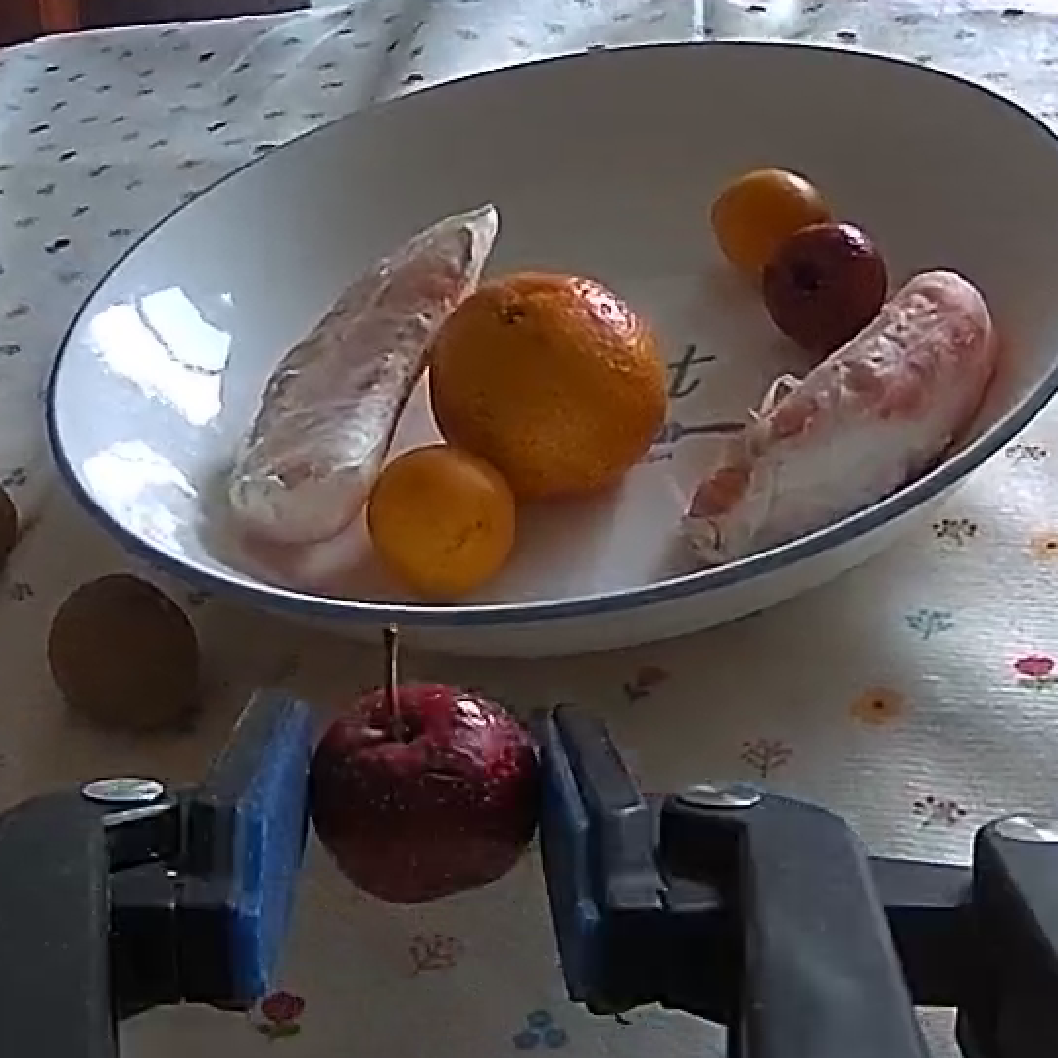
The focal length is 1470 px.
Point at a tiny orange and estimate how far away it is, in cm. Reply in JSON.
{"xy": [439, 512], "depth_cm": 24.1}
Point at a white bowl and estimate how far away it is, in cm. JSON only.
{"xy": [602, 159], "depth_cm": 35.0}
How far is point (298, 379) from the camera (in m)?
0.282
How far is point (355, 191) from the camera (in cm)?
35.2
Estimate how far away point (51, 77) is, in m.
0.600
